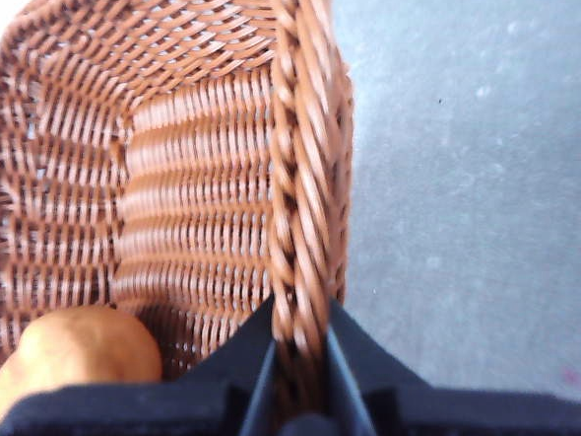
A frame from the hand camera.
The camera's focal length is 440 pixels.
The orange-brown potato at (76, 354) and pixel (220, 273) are 0.059 m apart.
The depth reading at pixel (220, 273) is 0.180 m.
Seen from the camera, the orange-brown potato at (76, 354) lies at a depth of 0.168 m.
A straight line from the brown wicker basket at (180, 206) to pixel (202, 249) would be 0.029 m long.
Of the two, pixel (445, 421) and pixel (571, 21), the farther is pixel (571, 21).
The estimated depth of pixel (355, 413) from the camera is 0.083 m.
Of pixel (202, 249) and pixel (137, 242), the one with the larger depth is pixel (137, 242).
